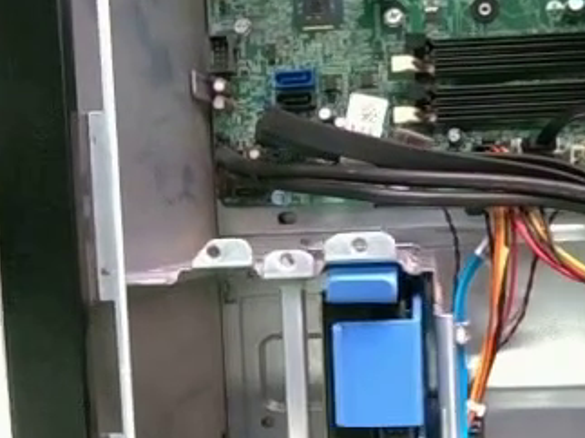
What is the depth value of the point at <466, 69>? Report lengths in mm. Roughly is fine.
300 mm.
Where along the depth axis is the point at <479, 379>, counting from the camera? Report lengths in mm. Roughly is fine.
253 mm.
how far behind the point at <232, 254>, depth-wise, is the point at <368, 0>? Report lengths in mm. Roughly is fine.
134 mm.
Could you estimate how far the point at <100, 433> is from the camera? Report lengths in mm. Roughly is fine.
174 mm.
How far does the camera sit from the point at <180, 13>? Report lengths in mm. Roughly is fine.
299 mm.
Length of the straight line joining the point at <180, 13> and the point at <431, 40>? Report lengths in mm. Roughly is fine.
103 mm.
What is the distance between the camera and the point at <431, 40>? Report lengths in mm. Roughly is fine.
302 mm.
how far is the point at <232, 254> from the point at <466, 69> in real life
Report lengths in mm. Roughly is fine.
166 mm.
